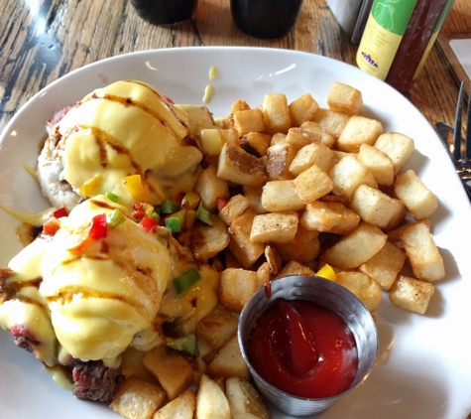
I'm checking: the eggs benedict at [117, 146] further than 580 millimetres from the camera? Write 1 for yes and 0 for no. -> 0
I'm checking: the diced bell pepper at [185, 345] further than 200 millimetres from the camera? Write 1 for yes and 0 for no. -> 1
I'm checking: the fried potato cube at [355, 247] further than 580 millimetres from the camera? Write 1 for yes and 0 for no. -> 0
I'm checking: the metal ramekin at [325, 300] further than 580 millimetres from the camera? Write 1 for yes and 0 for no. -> 0
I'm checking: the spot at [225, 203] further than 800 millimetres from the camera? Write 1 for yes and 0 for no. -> 0
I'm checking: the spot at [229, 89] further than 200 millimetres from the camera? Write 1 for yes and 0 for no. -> 1
